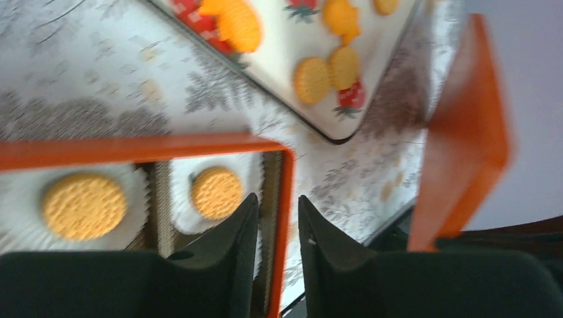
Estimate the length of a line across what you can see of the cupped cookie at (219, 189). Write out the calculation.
Actual span ≈ 4.7 cm
Edge pixels: (198, 211), (235, 174)
Apparent span = √((235 − 198)² + (211 − 174)²) = 52 px
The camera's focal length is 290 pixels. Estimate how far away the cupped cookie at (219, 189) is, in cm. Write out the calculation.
Depth = focal length × actual span ÷ apparent span = 290 × 4.7 ÷ 52 = 26.2 cm
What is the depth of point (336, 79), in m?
0.329
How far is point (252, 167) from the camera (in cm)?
28.2
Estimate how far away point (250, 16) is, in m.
0.232
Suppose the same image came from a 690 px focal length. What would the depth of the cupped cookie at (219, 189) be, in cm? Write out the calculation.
Depth = focal length × actual span ÷ apparent span = 690 × 4.7 ÷ 52 = 62.4 cm
